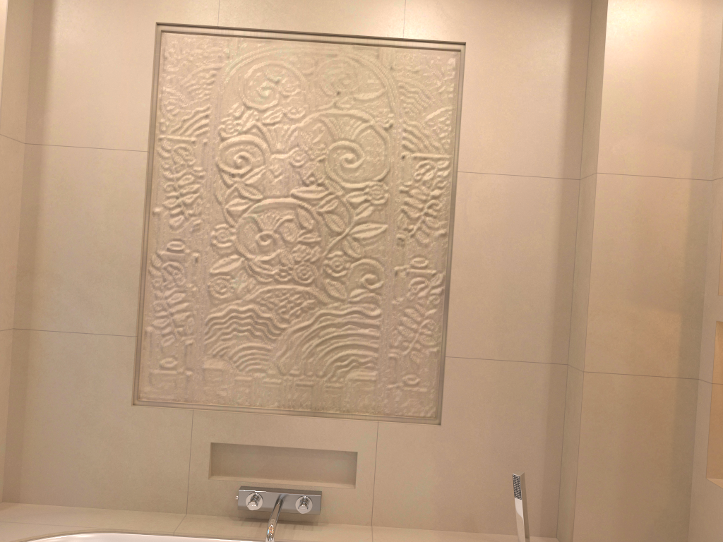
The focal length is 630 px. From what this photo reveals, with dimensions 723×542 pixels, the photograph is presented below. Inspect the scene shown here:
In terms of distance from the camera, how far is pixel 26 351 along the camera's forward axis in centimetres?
216

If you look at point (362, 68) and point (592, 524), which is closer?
point (592, 524)

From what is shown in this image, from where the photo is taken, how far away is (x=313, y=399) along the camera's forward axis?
2184mm

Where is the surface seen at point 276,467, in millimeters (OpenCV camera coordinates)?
(-299, 691, 2199)

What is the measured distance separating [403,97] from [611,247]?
0.86 m

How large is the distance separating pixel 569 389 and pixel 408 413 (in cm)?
55

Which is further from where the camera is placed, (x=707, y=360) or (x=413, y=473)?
(x=413, y=473)

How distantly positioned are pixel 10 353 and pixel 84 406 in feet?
1.02

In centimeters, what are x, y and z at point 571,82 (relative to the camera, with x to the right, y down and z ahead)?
(72, -65, 216)

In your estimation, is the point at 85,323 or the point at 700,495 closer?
the point at 700,495

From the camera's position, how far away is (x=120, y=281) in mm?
2157

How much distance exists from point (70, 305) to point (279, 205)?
80 centimetres

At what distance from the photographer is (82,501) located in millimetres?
2160

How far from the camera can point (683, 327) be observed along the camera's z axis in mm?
2010

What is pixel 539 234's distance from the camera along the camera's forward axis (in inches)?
85.0

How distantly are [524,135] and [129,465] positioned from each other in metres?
1.77

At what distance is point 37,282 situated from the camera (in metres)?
2.16

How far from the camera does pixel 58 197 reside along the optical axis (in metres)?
2.16

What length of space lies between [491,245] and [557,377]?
51cm

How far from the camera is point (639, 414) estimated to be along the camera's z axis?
201 centimetres

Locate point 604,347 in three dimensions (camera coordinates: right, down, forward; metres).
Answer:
(0.78, 0.25, 2.01)
